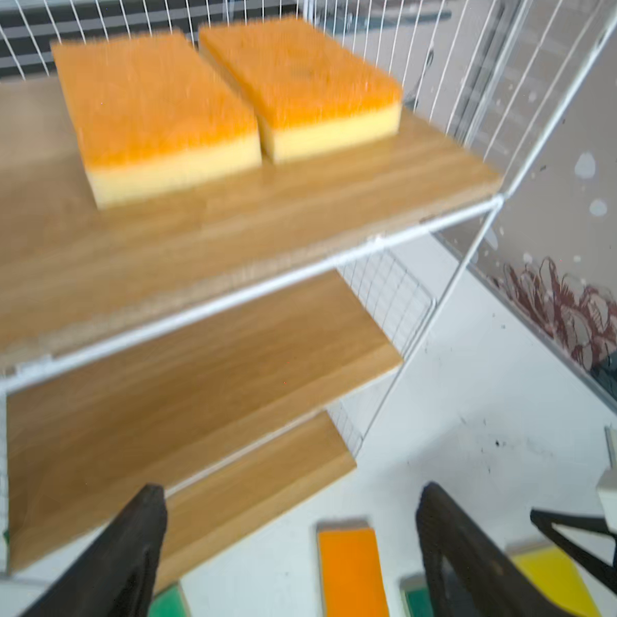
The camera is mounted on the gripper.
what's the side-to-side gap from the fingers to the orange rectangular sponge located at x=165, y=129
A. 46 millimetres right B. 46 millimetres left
B

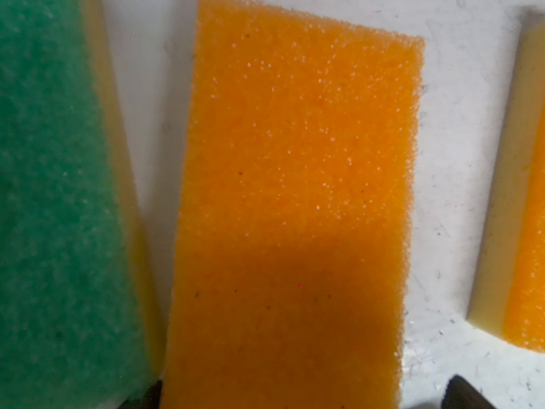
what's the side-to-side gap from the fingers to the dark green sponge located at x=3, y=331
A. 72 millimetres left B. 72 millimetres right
A

